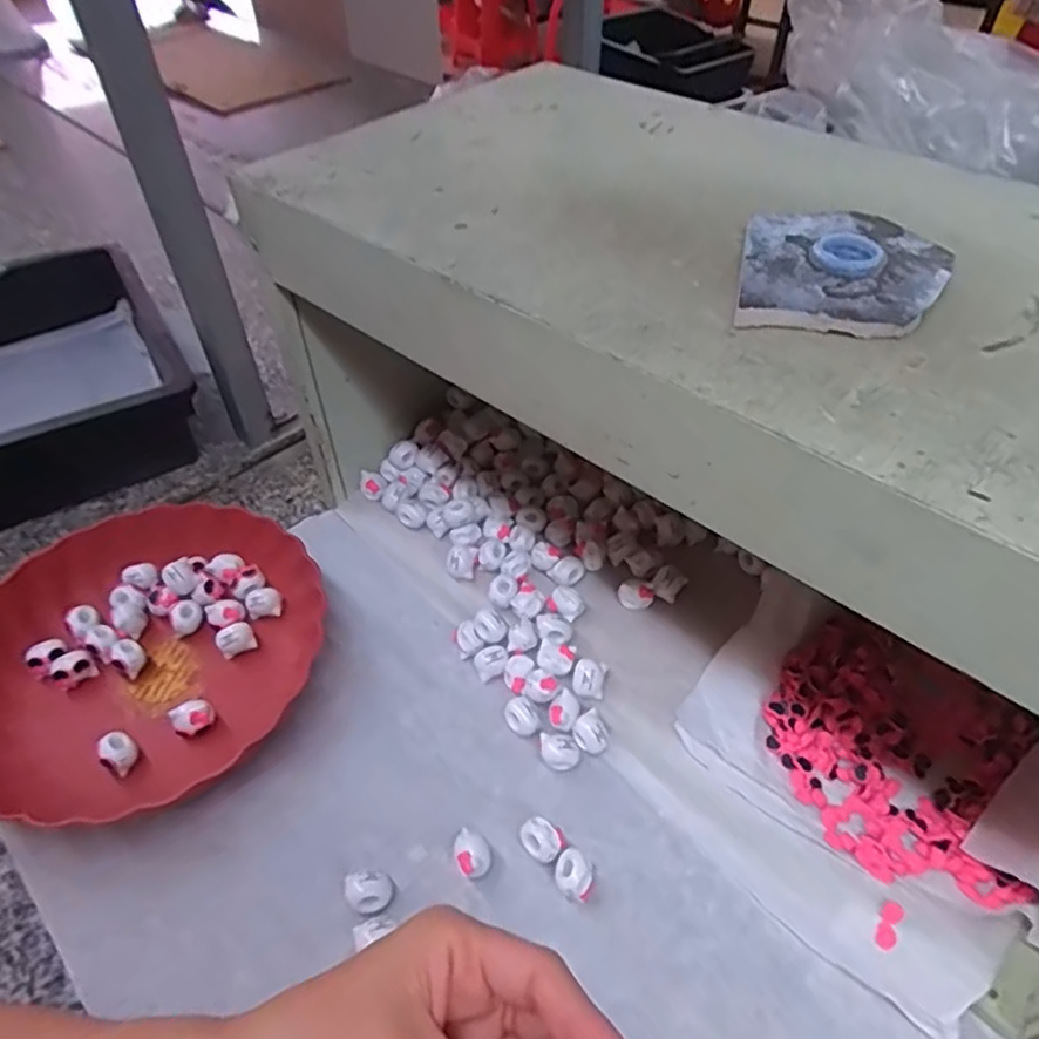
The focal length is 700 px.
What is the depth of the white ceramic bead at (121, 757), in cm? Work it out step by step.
Edges: (100, 737), (134, 767)
True span ~ 2.9 cm
Span in pixels = sqrt((134 - 100)**2 + (767 - 737)**2) = 45 px
Distance = focal length * true span / span in pixels = 700 * 2.9 / 45 = 45.1 cm
